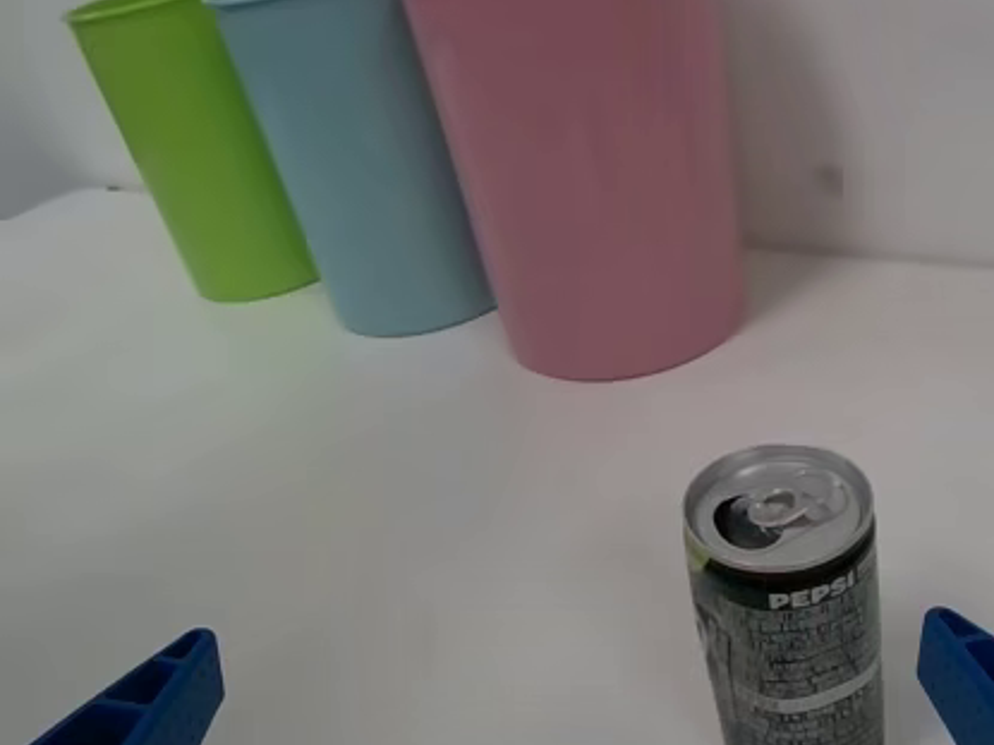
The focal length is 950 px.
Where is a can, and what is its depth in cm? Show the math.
Position in the image: (784, 624)
Edge pixels: (698, 628), (879, 619)
Apparent span = sqrt((879 - 698)^2 + (628 - 619)^2) = 181 px
True span ≈ 5.1 cm
Depth = focal length * true span / apparent span = 950 * 5.1 / 181 = 26.8 cm
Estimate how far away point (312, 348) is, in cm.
63.3
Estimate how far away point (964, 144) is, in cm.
51.4
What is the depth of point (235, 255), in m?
0.703
